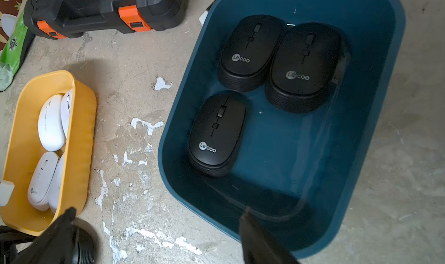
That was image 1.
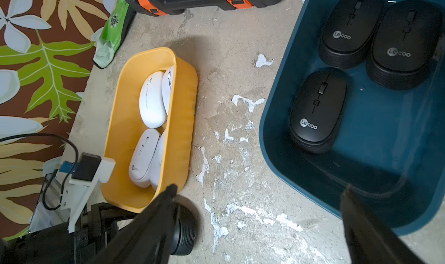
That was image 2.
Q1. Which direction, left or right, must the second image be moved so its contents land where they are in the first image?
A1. Left

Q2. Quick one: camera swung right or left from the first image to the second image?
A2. Left

